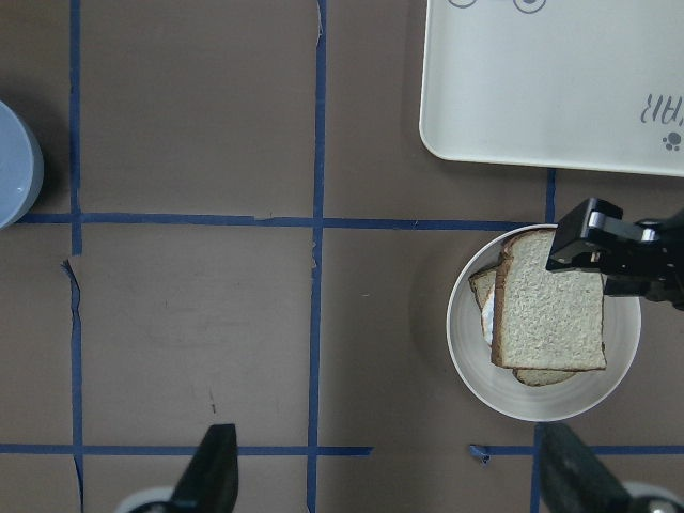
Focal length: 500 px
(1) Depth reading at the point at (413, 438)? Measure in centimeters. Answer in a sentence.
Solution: The camera is separated from the point at (413, 438) by 52 cm.
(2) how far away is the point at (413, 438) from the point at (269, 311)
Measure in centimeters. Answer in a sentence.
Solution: Measured in 3D, the distance from the point at (269, 311) to the point at (413, 438) is 20 cm.
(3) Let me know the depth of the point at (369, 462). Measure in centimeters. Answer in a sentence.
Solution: The point at (369, 462) lies at roughly 52 cm from the camera.
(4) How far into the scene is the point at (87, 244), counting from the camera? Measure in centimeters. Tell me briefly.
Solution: The point at (87, 244) sits 50 cm from the camera.
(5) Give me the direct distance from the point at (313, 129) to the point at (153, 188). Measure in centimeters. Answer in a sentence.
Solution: The real-world distance between the point at (313, 129) and the point at (153, 188) is approximately 17 cm.
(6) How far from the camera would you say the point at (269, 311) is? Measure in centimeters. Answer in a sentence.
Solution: Measured from the camera, the point at (269, 311) is 51 cm away.
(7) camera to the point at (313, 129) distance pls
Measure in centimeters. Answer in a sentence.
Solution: The camera's distance to the point at (313, 129) comes out to 50 cm.
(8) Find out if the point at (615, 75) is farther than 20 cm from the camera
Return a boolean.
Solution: true
